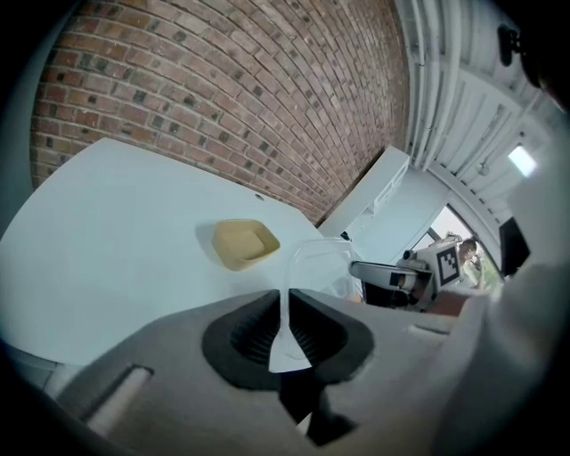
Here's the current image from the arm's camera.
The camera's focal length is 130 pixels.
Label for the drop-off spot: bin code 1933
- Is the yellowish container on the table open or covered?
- It is open at the top.
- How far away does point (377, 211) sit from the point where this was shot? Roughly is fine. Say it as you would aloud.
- Seventy-two inches
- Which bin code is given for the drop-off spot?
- Bin code 1933
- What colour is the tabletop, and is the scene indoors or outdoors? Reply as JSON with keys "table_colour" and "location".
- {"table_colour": "white", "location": "indoors"}
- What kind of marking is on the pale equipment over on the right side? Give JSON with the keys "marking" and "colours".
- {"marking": "square fiducial-style code", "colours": ["black", "white"]}
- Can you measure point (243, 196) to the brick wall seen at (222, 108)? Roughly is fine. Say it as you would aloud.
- Fifteen inches
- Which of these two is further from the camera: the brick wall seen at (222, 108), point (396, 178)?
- Point (396, 178)
